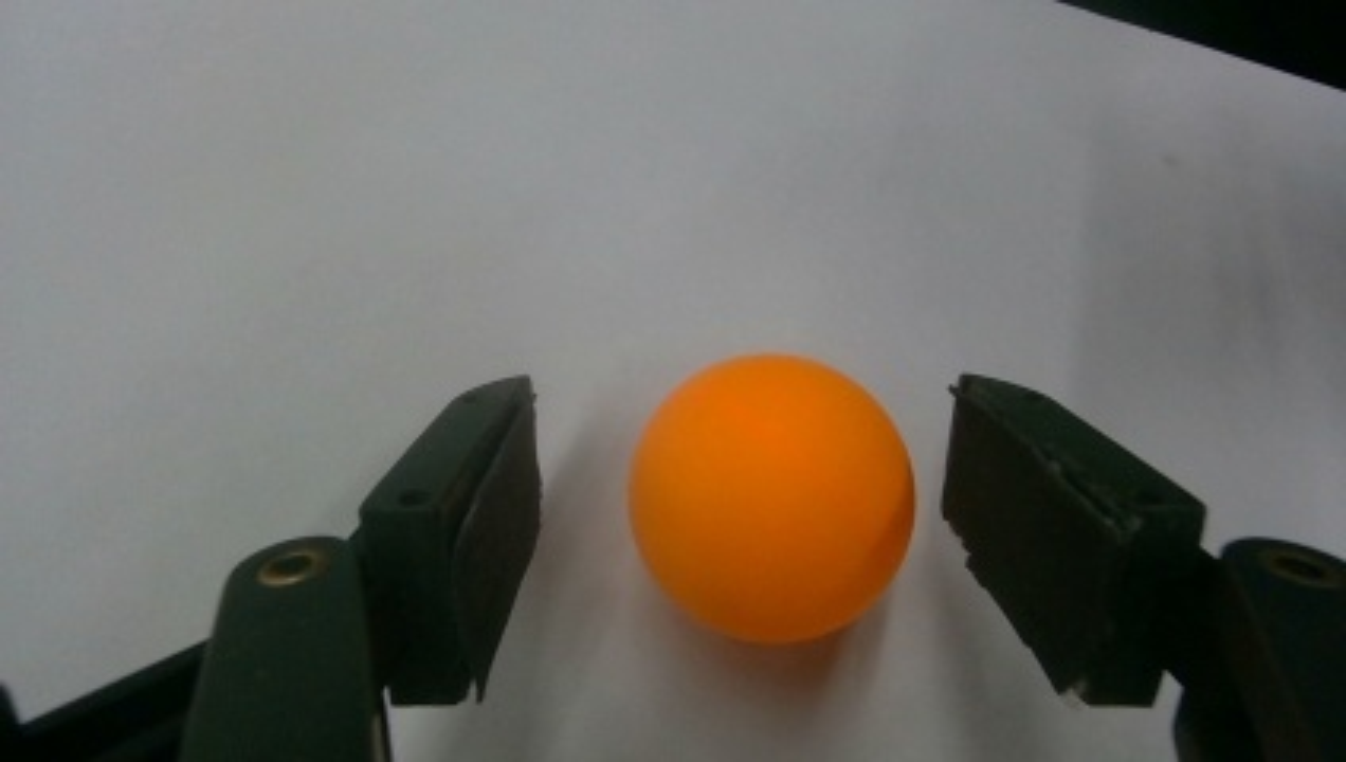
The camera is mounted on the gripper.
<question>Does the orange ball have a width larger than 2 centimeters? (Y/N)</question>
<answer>Y.</answer>
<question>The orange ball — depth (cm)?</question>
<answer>8.2 centimeters.</answer>
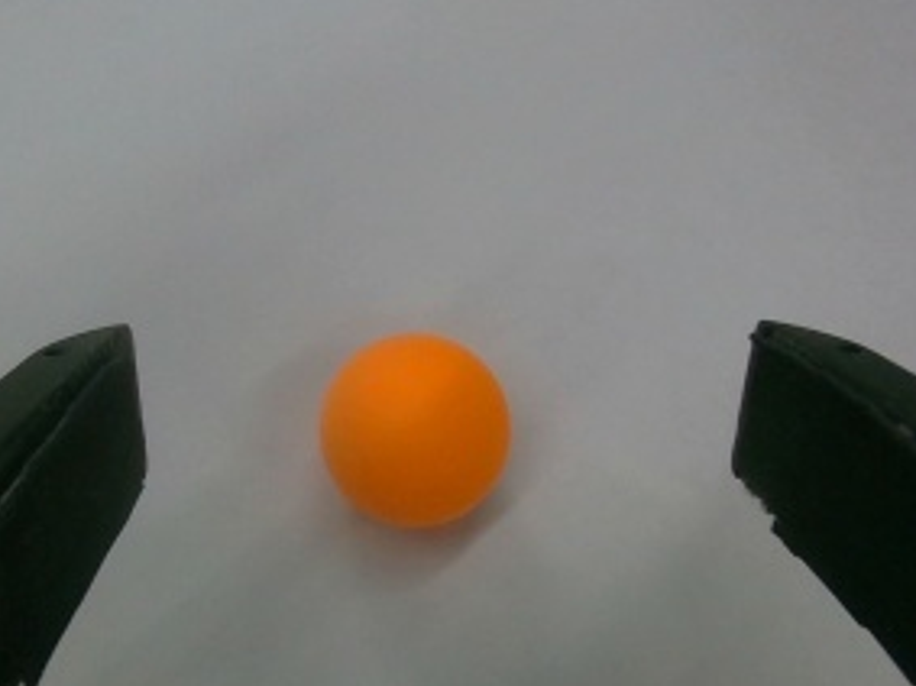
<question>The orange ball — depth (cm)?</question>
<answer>13.4 centimeters.</answer>
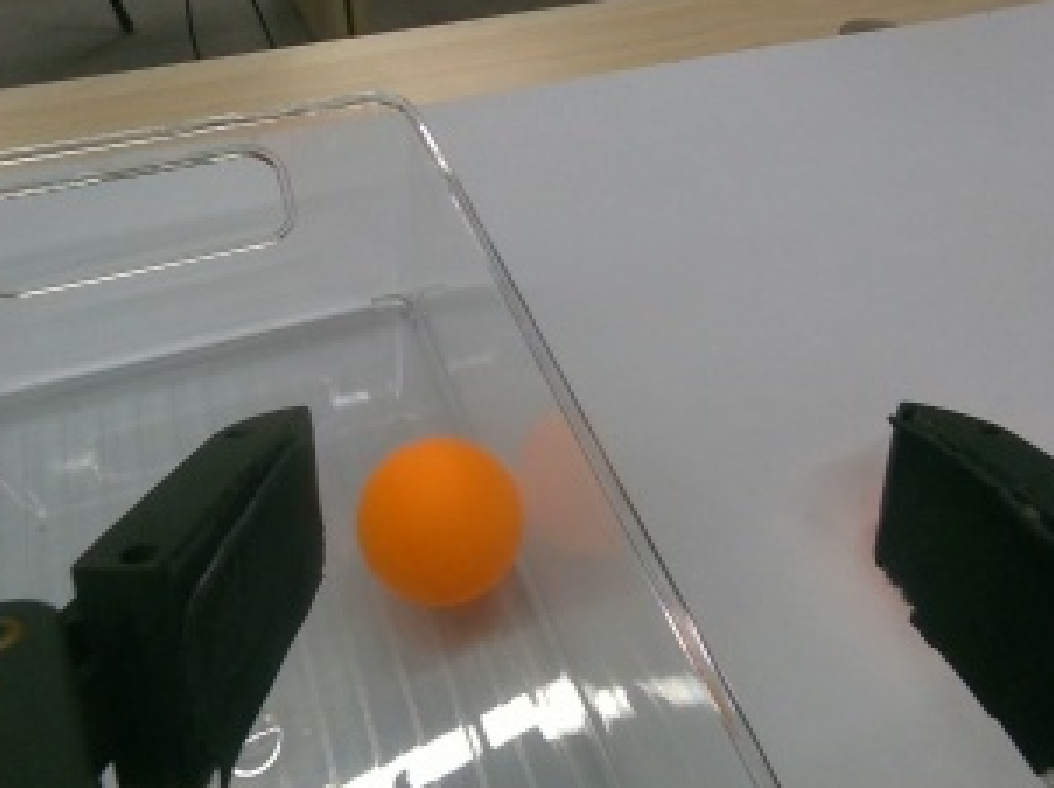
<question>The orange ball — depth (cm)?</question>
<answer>17.2 centimeters.</answer>
